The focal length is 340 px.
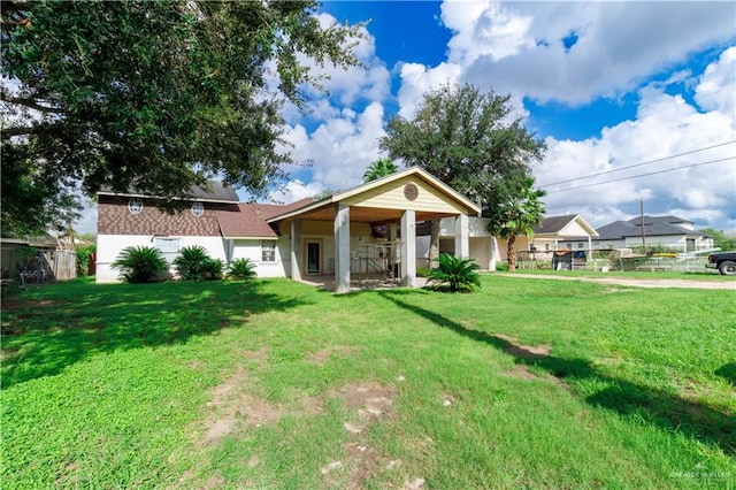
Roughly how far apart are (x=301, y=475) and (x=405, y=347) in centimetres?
300

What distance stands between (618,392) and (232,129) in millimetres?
6810

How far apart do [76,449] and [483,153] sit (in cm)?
2133

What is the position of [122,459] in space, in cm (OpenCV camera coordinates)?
(-184, 160, 253)

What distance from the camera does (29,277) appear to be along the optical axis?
1644cm

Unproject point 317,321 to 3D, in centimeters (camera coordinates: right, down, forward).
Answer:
(-107, 164, 727)

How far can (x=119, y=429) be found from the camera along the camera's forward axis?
9.59ft

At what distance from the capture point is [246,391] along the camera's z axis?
148 inches

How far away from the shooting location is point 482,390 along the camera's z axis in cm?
357

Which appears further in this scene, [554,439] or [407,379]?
[407,379]

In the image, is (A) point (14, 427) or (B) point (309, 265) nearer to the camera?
(A) point (14, 427)

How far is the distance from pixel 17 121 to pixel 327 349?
7.70 m

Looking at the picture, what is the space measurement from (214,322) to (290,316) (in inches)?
62.5

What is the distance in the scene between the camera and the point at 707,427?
279 centimetres

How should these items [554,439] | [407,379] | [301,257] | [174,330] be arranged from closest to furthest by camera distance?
[554,439], [407,379], [174,330], [301,257]

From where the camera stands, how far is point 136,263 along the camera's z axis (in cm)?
1595

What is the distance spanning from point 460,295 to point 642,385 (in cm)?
712

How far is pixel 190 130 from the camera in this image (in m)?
4.61

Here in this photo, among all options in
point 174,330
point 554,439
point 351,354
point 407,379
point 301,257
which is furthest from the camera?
point 301,257

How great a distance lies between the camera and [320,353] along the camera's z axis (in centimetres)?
505

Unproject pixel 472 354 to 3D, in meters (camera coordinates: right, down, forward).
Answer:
(1.46, 1.54, 4.74)

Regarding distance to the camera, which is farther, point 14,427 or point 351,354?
point 351,354

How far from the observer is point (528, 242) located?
2780 cm
